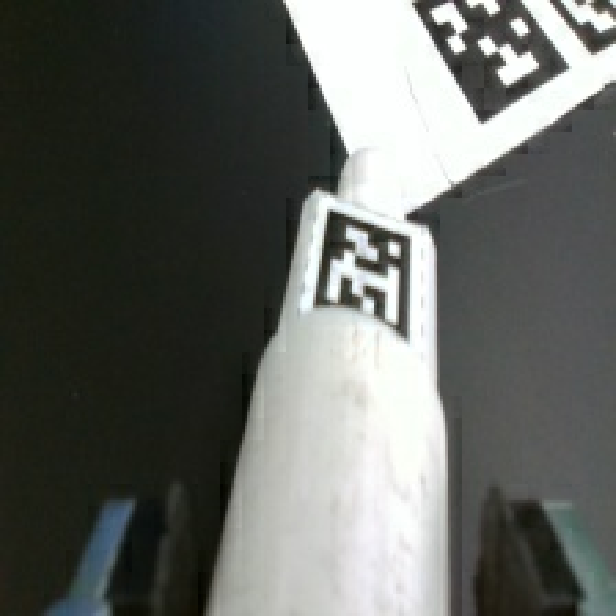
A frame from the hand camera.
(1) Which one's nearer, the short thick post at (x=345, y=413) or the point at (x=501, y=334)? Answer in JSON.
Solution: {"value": "short thick post at (x=345, y=413)"}
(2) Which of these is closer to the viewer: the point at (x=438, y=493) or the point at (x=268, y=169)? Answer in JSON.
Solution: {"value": "point at (x=438, y=493)"}
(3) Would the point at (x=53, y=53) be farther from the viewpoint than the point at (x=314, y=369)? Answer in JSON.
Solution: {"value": true}
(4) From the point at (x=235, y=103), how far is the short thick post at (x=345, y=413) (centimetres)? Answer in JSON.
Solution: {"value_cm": 11.0}
